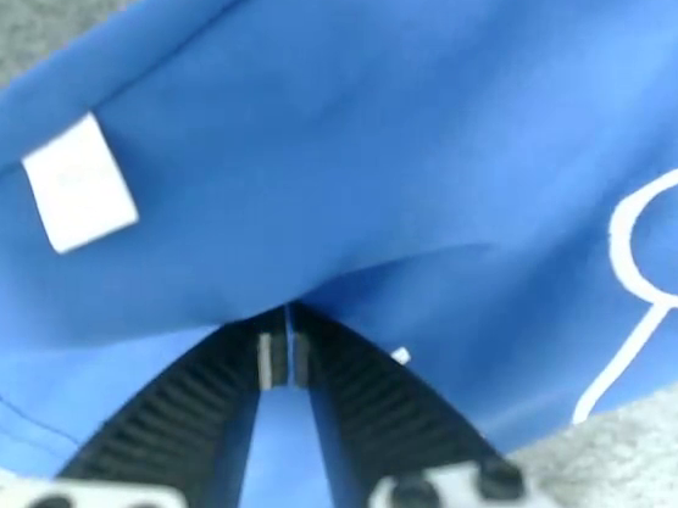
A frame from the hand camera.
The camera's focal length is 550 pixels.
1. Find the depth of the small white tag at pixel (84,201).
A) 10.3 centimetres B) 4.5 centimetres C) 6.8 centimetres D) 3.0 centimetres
A)
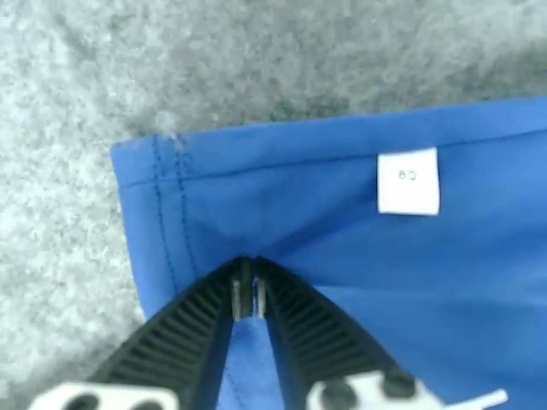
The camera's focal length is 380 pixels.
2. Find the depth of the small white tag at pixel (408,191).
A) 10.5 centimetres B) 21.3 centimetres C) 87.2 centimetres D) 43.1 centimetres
A)
